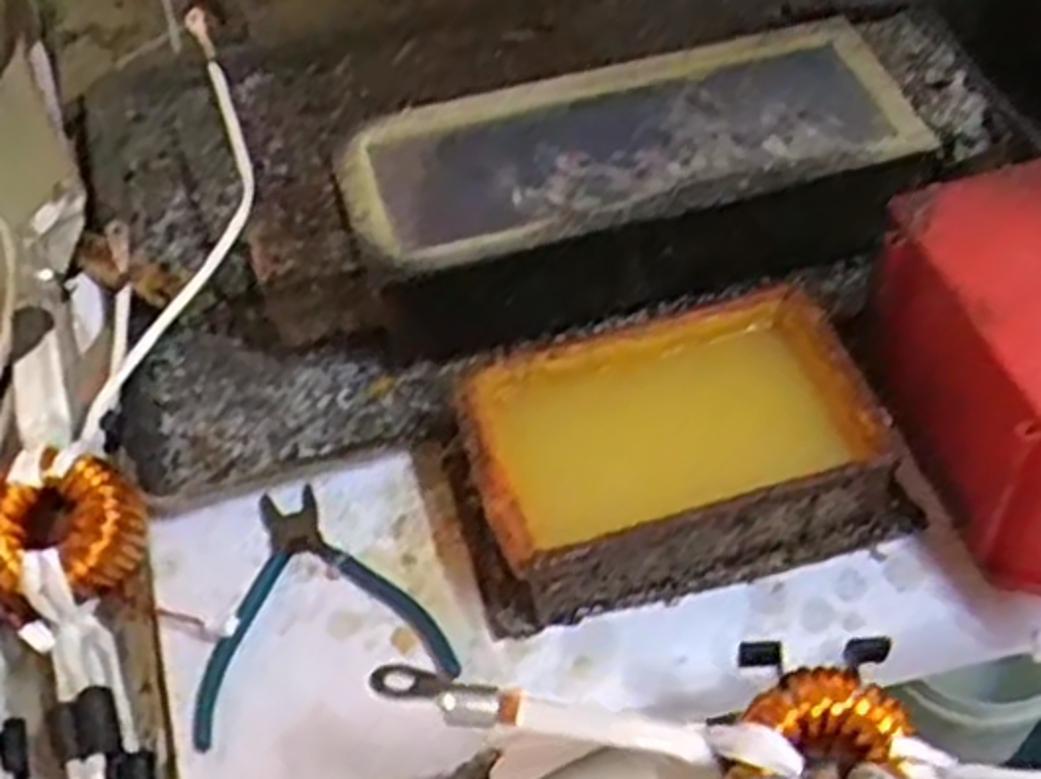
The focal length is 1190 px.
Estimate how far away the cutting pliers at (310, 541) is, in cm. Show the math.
Edge pixels: (191, 742), (459, 662)
True size parallel to the image plane ~ 14.4 cm
Apparent size = sqrt((459 - 191)**2 + (742 - 662)**2) = 280 px
Distance from the camera = focal length * true size / apparent size = 1190 * 14.4 / 280 = 61.2 cm
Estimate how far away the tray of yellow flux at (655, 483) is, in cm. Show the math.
Edge pixels: (457, 516), (882, 409)
True size parallel to the image plane ~ 23.4 cm
Apparent size = sqrt((882 - 457)**2 + (516 - 409)**2) = 438 px
Distance from the camera = focal length * true size / apparent size = 1190 * 23.4 / 438 = 63.6 cm
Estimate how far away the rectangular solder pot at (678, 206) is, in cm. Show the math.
Edge pixels: (363, 250), (999, 94)
True size parallel to the image plane ~ 40.8 cm
Apparent size = sqrt((999 - 363)**2 + (250 - 94)**2) = 655 px
Distance from the camera = focal length * true size / apparent size = 1190 * 40.8 / 655 = 74.1 cm
